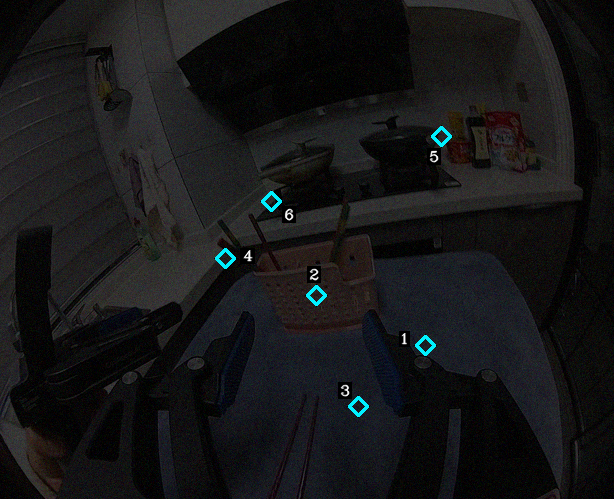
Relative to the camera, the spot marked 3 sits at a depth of 27.7 centimetres.
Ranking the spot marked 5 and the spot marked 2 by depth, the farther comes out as the spot marked 5.
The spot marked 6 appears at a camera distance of 110.5 centimetres.
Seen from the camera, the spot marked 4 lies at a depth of 73.7 centimetres.
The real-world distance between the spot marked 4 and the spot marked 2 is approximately 46.3 centimetres.
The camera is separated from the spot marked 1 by 32.3 centimetres.
